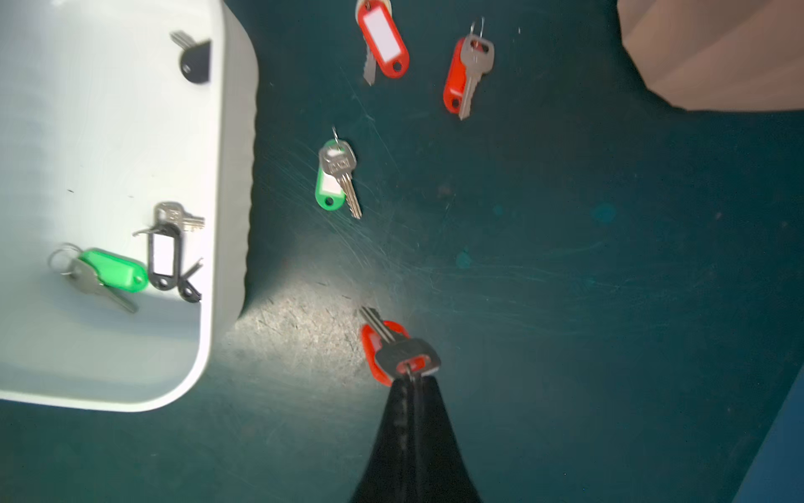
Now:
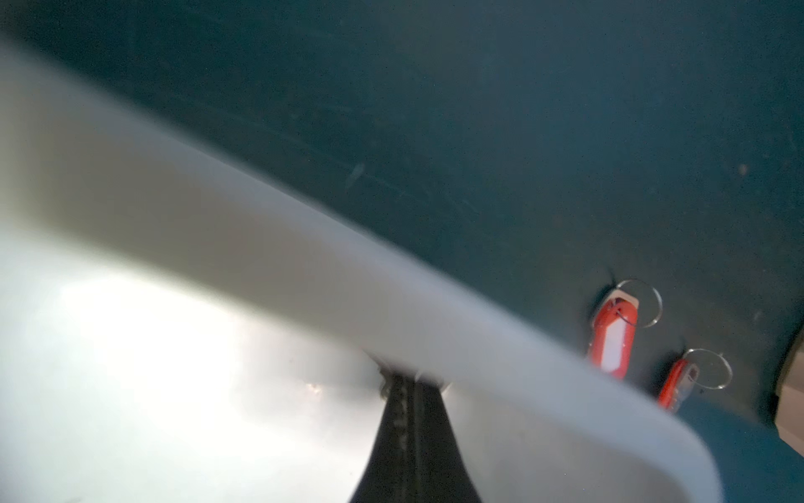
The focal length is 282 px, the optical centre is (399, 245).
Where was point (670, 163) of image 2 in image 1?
out of view
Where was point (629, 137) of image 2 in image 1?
out of view
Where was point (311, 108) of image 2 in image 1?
out of view
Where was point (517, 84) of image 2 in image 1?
out of view
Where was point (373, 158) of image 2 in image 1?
out of view
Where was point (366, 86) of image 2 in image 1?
out of view
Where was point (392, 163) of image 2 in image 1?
out of view
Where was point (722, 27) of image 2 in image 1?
out of view
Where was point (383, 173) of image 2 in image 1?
out of view
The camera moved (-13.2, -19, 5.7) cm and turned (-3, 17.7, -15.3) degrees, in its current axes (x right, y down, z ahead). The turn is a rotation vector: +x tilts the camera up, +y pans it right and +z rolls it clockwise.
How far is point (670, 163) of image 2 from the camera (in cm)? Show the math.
Match in image 1: out of view, so can't triangulate
Estimated depth ≈ 11.3 cm
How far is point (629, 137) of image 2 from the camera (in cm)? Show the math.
Match in image 1: out of view, so can't triangulate
Estimated depth ≈ 10.4 cm
